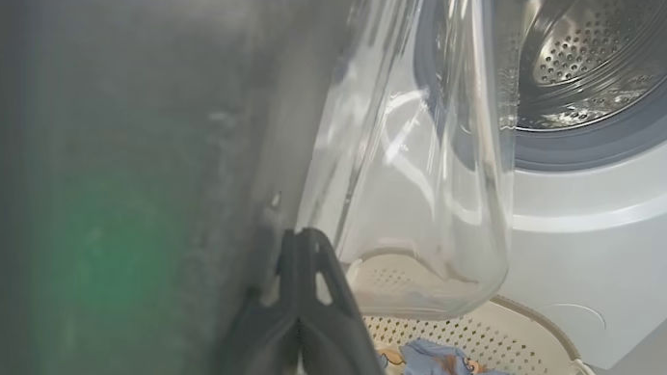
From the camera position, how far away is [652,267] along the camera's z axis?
1.916 ft

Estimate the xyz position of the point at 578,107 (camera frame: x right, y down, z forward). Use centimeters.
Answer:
(26.1, -8.6, 51.5)

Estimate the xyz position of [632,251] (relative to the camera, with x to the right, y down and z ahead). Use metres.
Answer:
(0.349, 0.074, 0.575)

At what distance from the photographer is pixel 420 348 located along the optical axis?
623mm

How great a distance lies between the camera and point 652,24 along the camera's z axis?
44.8 cm

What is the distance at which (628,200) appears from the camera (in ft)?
1.809

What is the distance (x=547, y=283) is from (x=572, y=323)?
8.5cm

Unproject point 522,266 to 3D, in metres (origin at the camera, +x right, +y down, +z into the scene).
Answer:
(0.238, 0.099, 0.621)

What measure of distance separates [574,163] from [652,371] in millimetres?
427

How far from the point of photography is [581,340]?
0.685 meters

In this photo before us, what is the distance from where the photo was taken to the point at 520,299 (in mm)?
658

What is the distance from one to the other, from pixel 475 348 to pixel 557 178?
0.245 metres

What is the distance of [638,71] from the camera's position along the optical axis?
478 mm

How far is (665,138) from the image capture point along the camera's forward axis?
0.500 m

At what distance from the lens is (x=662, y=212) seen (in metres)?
0.536
